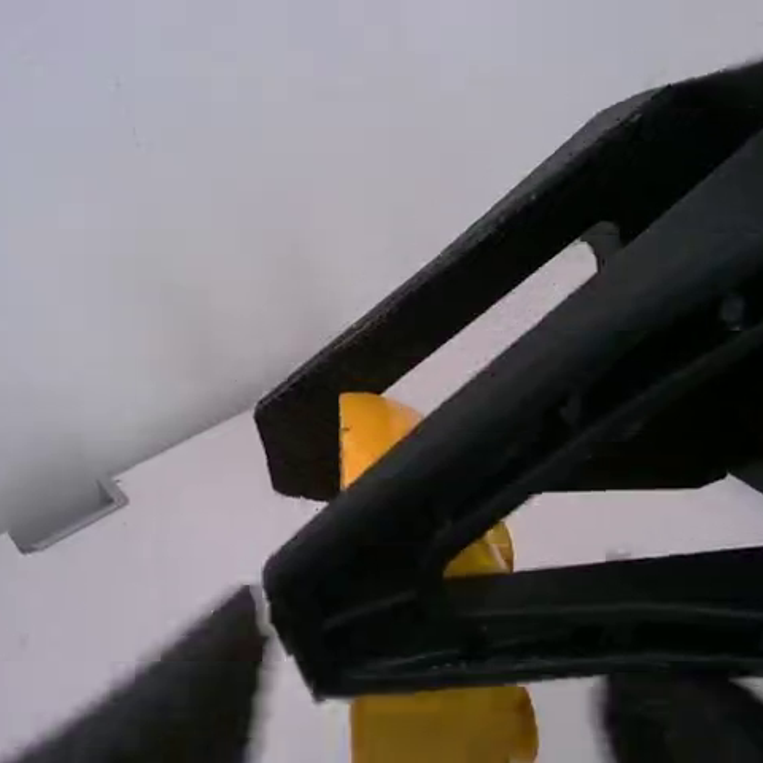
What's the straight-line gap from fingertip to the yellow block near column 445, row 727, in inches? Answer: 0.7 in
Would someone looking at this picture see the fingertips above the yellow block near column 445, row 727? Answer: yes
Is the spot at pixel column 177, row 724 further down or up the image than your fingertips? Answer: down
